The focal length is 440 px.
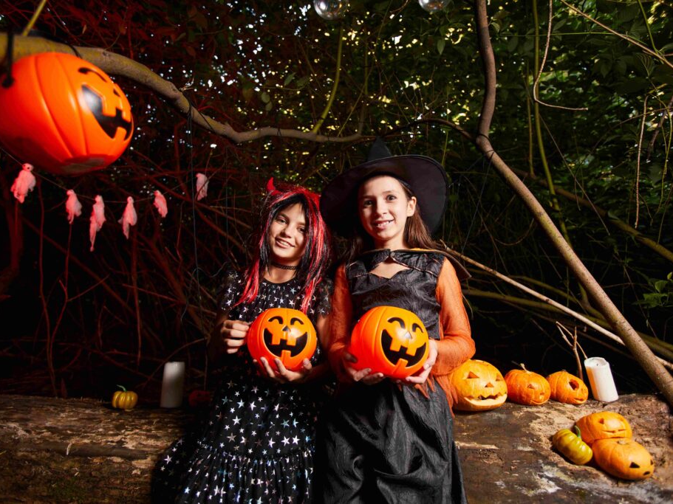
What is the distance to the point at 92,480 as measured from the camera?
2.16 meters

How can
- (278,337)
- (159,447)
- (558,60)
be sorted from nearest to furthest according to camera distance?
1. (278,337)
2. (159,447)
3. (558,60)

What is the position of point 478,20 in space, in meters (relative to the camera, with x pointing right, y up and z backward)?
(0.78, 1.28, -2.45)

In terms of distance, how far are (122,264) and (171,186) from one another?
36.8 inches

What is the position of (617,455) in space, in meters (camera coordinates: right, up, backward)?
(1.36, -0.99, -2.15)

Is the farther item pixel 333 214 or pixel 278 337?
pixel 333 214

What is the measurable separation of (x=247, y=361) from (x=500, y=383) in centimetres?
153

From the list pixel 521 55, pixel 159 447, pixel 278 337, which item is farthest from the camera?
pixel 521 55

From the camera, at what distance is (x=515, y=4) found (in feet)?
9.81

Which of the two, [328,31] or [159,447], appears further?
[328,31]

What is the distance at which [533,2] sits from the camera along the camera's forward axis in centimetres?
265

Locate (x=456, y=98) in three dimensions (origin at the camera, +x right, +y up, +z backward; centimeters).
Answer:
(112, 144, -413)

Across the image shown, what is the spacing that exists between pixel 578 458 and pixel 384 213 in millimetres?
1593

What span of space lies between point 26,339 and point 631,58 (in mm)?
5536

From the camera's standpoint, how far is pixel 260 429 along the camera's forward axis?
6.60ft

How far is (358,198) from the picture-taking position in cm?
213

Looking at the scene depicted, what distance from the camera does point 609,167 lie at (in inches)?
145

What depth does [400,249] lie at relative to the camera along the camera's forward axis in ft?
6.83

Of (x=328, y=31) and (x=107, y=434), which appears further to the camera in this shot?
(x=328, y=31)

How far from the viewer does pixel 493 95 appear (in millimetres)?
2609

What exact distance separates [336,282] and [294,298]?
24 cm

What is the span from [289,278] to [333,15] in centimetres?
140

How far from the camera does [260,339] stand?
189cm
